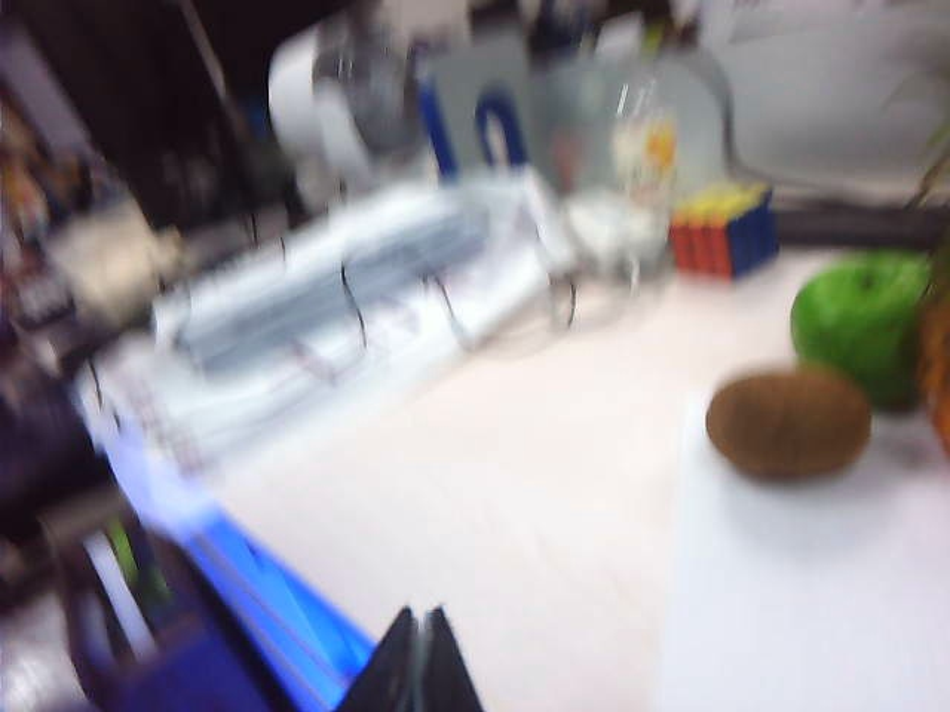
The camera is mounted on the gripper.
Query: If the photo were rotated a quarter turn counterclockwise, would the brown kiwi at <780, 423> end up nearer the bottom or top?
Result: top
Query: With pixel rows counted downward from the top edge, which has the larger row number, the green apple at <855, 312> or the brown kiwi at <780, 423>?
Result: the brown kiwi
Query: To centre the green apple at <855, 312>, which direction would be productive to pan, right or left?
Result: right
